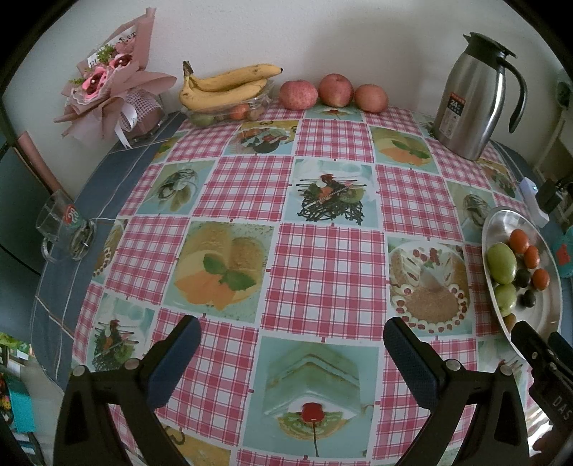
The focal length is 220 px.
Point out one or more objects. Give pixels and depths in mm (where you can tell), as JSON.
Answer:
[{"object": "checked tablecloth", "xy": [322, 272], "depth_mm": 227}, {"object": "wrapped bouquet", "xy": [111, 93]}, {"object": "clear tray", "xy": [222, 113]}, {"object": "glass mug", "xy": [64, 229]}]

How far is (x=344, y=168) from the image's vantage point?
298 millimetres

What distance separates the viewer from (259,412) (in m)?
0.161

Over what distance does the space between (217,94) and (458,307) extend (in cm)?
53.4

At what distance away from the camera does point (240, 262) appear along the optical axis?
0.239 m

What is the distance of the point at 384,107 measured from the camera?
0.365 metres

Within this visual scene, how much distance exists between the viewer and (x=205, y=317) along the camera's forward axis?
21.1 centimetres

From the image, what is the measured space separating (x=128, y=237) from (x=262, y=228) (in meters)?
0.215

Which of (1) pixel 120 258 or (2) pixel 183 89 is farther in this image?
(2) pixel 183 89

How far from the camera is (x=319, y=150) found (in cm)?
31.8

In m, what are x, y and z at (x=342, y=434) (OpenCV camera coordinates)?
(0.048, 0.167, 0.146)

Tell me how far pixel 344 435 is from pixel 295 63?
2.053ft

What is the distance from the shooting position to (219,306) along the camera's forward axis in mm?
216

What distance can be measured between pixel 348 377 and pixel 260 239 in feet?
0.572

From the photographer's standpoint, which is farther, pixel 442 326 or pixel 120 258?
pixel 120 258

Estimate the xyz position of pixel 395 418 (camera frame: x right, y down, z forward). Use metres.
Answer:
(0.099, 0.158, 0.146)

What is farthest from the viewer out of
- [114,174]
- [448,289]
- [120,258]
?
[114,174]

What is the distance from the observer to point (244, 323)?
0.206 m
